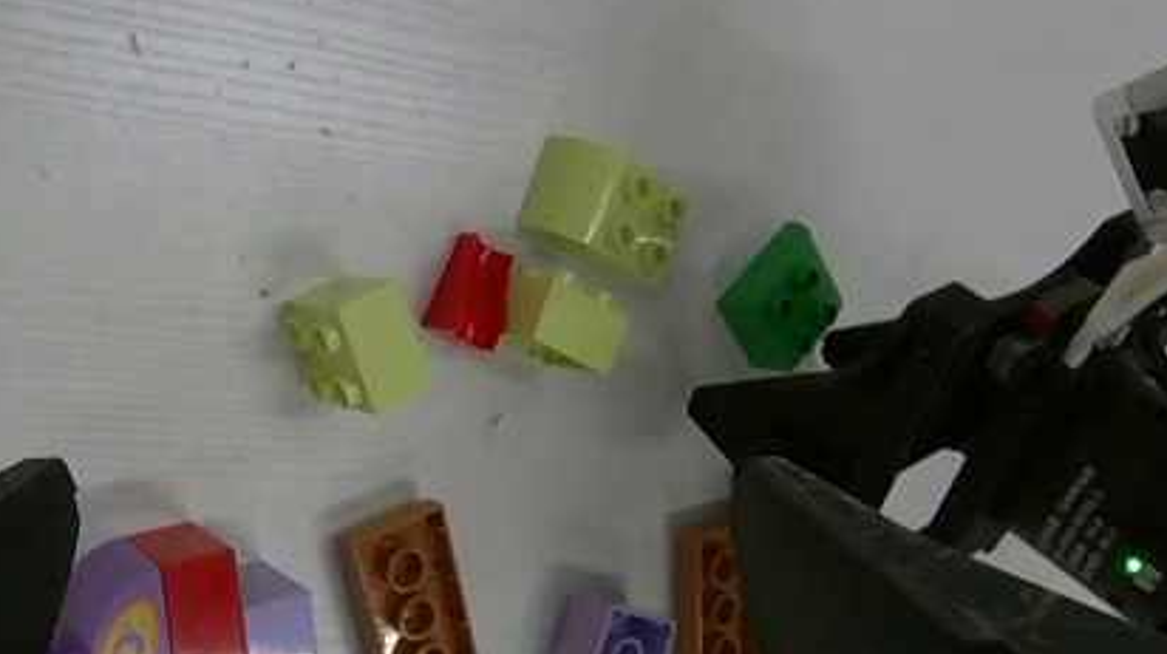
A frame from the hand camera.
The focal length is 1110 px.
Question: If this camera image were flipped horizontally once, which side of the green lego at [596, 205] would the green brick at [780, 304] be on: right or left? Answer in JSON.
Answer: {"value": "left"}

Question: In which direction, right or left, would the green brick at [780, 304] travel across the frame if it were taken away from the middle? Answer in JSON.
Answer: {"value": "right"}

